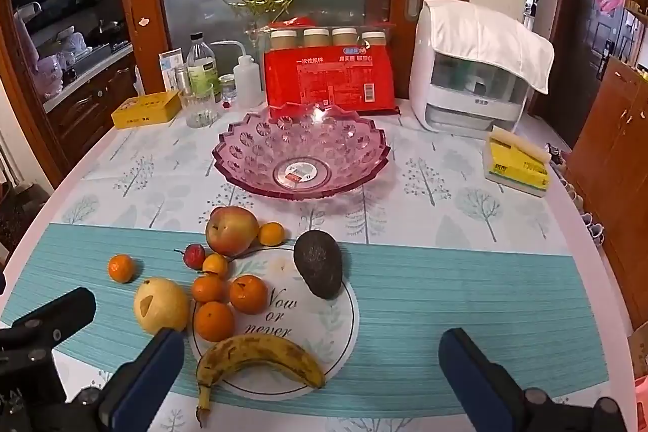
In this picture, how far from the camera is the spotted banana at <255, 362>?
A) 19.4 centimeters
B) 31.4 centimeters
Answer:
B) 31.4 centimeters
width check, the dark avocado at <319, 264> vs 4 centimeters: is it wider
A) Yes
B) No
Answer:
A) Yes
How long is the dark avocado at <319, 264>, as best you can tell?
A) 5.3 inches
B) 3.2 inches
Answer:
B) 3.2 inches
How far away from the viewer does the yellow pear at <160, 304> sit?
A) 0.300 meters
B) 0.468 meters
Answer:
A) 0.300 meters
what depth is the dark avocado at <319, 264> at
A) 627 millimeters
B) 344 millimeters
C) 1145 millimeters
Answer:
B) 344 millimeters
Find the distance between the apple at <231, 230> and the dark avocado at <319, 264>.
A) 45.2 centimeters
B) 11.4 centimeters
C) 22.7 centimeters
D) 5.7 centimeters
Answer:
B) 11.4 centimeters
